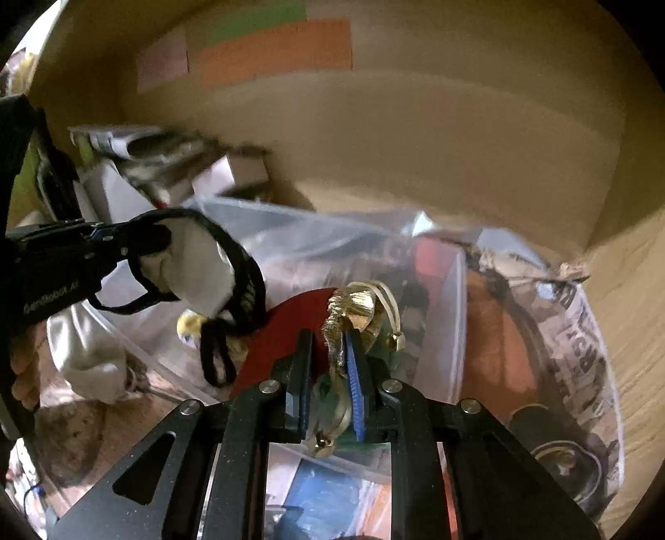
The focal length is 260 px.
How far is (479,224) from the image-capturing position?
0.256 m

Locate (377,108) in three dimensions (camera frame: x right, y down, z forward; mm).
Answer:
(52, -172, 220)

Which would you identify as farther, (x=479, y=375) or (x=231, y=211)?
(x=231, y=211)

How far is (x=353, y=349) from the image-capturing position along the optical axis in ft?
0.321

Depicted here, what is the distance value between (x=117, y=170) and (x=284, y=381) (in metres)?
0.341

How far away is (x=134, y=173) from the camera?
23.7cm

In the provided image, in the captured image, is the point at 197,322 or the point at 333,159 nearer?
the point at 197,322

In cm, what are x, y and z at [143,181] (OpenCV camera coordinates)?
(-22.7, -11.7, 24.3)

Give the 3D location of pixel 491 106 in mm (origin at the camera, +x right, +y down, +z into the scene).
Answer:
(160, -163, 169)

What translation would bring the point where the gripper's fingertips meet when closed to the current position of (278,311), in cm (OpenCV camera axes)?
(-3.1, -1.4, 2.8)

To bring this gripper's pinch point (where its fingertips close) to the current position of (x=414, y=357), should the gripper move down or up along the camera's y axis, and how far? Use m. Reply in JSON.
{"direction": "down", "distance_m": 0.029}

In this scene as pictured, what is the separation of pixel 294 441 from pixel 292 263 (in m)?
0.217

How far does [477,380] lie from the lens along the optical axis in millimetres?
168

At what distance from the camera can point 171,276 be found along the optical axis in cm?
14.2

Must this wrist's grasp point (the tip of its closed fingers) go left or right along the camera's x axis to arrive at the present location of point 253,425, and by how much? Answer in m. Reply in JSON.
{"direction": "left", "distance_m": 0.021}

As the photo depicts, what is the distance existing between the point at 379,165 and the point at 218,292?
218 millimetres

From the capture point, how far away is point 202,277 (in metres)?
0.143

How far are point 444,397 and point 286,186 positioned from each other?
1.010ft

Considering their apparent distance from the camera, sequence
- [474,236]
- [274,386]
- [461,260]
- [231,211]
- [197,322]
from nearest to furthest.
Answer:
[274,386]
[461,260]
[197,322]
[231,211]
[474,236]

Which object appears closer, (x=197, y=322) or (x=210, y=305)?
(x=210, y=305)

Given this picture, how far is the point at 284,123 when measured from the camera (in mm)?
268

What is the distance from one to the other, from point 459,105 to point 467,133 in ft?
0.100

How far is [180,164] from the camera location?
10.19 inches

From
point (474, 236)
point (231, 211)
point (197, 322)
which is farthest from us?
point (474, 236)

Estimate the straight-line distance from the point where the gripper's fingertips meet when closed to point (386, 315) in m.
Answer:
0.036

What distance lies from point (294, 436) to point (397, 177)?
271 mm

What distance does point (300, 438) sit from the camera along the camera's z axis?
0.204ft
